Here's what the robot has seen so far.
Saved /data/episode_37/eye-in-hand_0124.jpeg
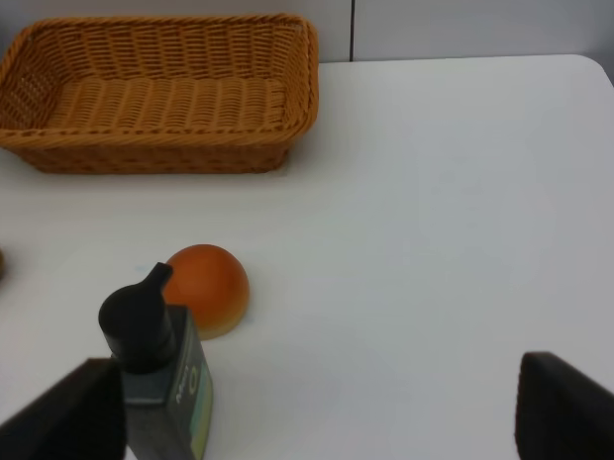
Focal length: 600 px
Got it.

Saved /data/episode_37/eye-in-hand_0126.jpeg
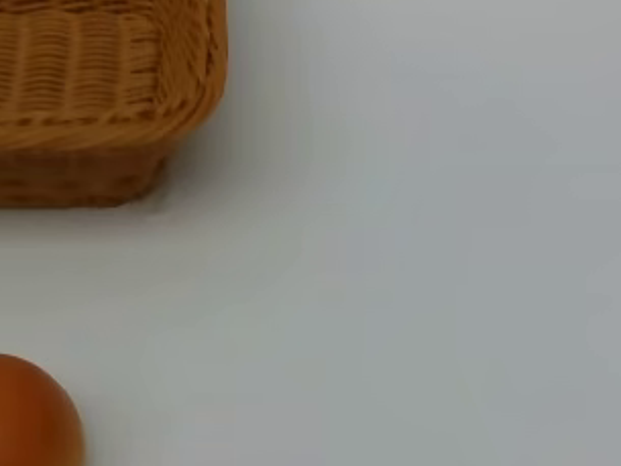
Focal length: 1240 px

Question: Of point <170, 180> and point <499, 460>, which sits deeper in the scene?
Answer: Point <170, 180>

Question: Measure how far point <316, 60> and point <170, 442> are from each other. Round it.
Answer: 25 centimeters

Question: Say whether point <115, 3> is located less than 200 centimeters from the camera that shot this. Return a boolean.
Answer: True

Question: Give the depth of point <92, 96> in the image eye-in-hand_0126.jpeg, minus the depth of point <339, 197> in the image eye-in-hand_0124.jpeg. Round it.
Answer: 8 centimeters

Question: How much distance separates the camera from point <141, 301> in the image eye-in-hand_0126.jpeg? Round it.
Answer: 51 centimeters

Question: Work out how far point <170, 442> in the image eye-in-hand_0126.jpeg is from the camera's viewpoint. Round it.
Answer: 46 centimeters

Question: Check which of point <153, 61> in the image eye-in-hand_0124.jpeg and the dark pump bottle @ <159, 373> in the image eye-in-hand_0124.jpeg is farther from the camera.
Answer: Point <153, 61> in the image eye-in-hand_0124.jpeg

